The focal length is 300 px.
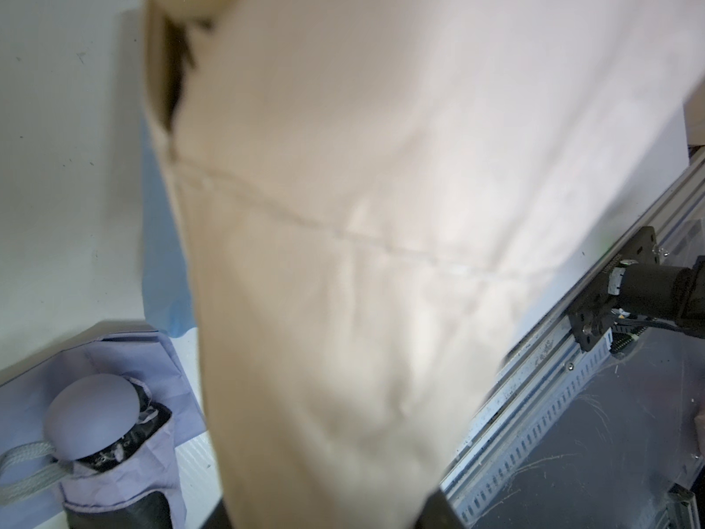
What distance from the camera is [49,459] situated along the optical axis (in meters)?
0.133

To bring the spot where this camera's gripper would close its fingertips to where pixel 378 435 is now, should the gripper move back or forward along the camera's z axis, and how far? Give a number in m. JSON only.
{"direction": "back", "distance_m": 0.039}

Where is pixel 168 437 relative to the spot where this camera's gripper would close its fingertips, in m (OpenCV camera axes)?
(-0.109, 0.051, 0.082)

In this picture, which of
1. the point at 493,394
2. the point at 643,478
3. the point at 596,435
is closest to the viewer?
the point at 493,394

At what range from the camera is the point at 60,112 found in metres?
0.159

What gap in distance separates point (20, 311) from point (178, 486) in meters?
0.137

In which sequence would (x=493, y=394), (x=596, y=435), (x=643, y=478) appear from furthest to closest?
(x=643, y=478), (x=596, y=435), (x=493, y=394)

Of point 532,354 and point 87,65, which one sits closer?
point 87,65

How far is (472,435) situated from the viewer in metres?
0.342

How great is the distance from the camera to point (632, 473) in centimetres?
51.9

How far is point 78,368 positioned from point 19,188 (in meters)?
0.103

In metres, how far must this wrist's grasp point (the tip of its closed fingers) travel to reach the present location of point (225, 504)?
0.043

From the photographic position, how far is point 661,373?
52.7 centimetres

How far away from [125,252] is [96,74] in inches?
3.92

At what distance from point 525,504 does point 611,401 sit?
0.202 m

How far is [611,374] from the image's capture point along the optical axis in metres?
0.455

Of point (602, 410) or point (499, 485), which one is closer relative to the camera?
point (499, 485)

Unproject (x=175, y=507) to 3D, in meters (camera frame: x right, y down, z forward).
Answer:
(-0.109, 0.139, 0.173)

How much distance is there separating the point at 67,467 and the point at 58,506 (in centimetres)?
7.3

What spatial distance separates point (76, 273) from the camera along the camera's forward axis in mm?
168

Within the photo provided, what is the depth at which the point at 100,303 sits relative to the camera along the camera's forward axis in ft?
0.574

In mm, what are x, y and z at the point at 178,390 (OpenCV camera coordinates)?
(-123, 83, 201)

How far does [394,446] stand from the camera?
57mm

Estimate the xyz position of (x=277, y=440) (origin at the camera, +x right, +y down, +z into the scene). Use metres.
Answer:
(-0.017, 0.037, 0.065)

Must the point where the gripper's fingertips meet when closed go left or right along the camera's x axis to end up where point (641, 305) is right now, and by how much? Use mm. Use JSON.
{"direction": "right", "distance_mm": 367}

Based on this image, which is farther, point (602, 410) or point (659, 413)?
point (659, 413)
